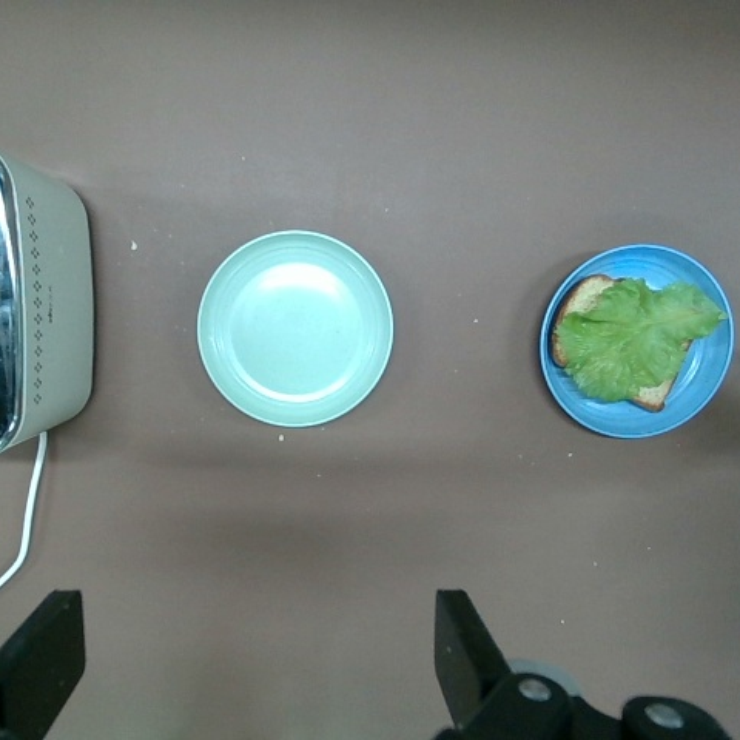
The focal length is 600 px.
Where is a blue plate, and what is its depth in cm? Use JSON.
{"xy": [711, 376], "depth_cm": 60.8}
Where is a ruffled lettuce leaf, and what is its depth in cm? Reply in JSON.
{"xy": [634, 330], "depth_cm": 59.2}
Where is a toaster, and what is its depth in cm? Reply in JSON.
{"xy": [33, 309], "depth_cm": 47.4}
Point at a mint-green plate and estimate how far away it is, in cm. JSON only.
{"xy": [295, 327], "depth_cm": 62.2}
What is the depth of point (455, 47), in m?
0.595
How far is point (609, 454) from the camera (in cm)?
64.3
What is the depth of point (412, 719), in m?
0.683
